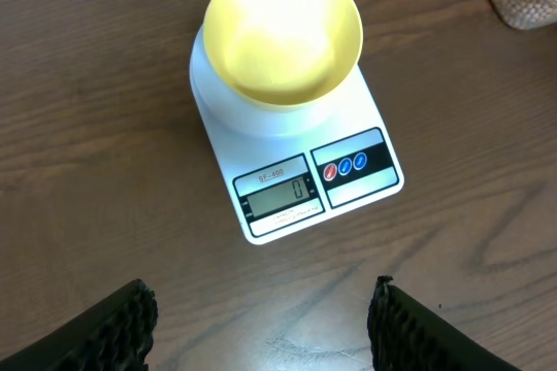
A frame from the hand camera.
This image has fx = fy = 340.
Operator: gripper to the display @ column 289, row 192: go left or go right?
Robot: Right, judging by the image.
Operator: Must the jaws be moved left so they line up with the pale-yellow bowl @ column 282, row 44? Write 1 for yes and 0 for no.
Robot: 0
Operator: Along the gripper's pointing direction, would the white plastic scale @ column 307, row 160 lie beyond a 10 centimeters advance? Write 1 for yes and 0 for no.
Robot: 1
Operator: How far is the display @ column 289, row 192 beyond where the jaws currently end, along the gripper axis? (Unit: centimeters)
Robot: I'd say 19.0 centimeters.
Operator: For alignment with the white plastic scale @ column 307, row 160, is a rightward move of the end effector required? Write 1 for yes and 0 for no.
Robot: 1
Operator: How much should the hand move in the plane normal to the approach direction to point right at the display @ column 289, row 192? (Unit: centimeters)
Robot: The alignment correction needed for the display @ column 289, row 192 in the gripper's own frame is 2.1 centimeters to the right and 6.2 centimeters down.
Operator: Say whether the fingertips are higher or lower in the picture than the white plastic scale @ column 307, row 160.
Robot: The fingertips are lower in the picture.
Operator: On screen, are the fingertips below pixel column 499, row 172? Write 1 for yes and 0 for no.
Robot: 1.
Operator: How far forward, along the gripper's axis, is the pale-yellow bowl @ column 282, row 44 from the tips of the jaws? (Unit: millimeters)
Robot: Something like 239 millimeters.
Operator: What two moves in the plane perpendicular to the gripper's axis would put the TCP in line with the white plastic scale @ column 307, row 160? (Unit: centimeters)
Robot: It's 3.7 centimeters to the right and 3.8 centimeters down.
